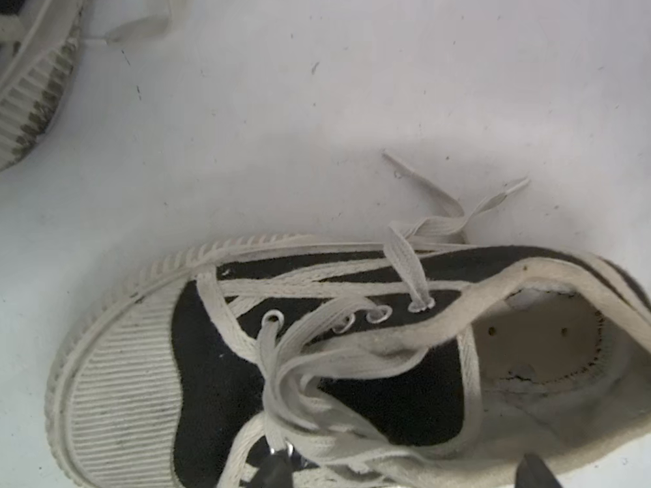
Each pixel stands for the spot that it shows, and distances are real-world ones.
Tell me the distance between the point at [534, 159] and the point at [150, 124]. Answer in a sentence. Answer: A straight line from the point at [534, 159] to the point at [150, 124] would be 18.3 cm long.
For this image, determine the depth of the point at [20, 260]. Answer in a sentence. Answer: The camera sees the point at [20, 260] at a depth of 20.1 cm.
How far into the scene is the point at [534, 159], counting from the camera? Answer in a sentence. Answer: The camera is separated from the point at [534, 159] by 21.3 cm.
Find the real distance, not the image one, between the point at [20, 260] and the point at [612, 400]. Answer in a sentence. Answer: The distance from the point at [20, 260] to the point at [612, 400] is 24.7 cm.
